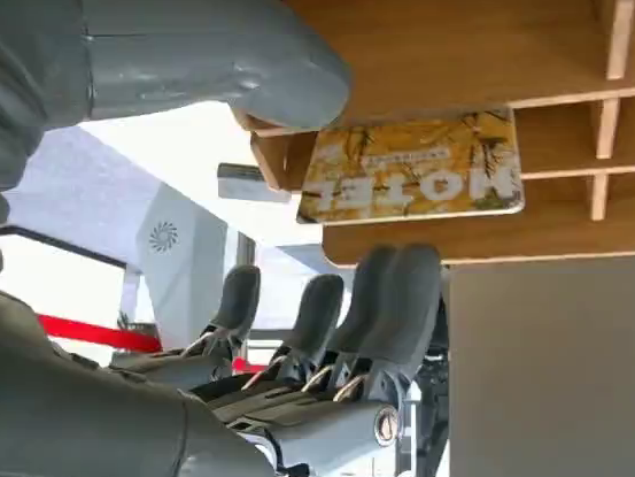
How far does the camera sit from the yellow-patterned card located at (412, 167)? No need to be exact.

approximately 121 mm

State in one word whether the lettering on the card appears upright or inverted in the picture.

Inverted

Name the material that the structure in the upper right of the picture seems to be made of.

Light brown wood

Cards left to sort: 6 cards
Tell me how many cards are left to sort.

There are 6 cards left to sort.

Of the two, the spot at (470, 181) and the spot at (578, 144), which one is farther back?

the spot at (578, 144)

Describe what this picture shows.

A grey robotic hand is near a yellow hotel key card by wooden shelving, with a bright room in the background.

